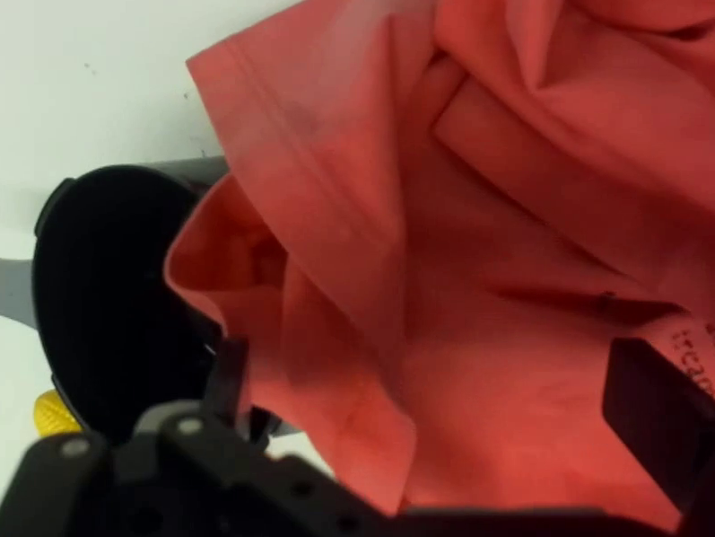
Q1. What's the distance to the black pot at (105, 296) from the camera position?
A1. 26.5 centimeters or so.

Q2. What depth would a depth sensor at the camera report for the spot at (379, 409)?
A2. Depth: 16.8 centimeters.

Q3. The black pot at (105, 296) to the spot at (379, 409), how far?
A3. ~14.9 centimeters

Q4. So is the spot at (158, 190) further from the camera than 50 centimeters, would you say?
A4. Nope

